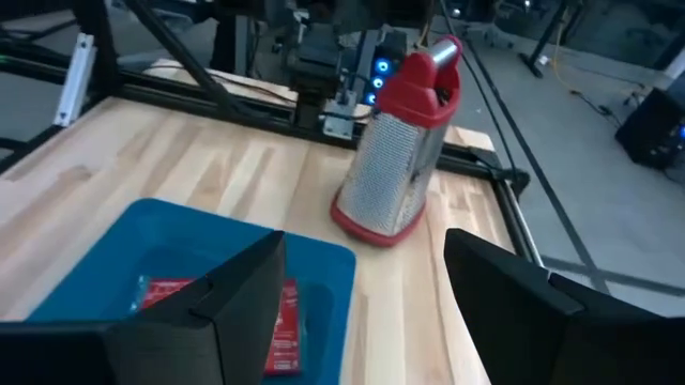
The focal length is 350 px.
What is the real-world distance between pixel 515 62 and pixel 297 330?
447.3cm

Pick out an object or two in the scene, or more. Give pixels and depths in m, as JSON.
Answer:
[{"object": "red-topped steel box grater", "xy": [398, 160], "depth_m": 0.405}]

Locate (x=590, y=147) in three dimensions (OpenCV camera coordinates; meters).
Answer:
(1.974, -0.340, 2.735)

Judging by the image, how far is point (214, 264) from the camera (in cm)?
41.4

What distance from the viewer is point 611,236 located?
1.940m

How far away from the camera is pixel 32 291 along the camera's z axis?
350 millimetres

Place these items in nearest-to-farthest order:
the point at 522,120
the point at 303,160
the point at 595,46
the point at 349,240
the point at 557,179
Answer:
the point at 349,240, the point at 303,160, the point at 557,179, the point at 522,120, the point at 595,46

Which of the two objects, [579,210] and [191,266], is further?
[579,210]

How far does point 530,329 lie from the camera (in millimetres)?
67

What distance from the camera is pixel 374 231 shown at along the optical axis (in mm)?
469

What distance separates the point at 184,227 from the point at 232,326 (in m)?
0.373

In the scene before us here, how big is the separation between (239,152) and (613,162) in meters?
3.047

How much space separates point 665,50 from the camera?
4.055 m

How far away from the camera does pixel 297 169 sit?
577 millimetres

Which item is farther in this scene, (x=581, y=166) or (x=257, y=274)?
(x=581, y=166)

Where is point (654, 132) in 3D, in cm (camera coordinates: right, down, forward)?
(236.9, -43.7, 260.5)

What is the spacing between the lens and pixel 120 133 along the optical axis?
555mm

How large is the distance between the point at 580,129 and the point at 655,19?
227.5 cm
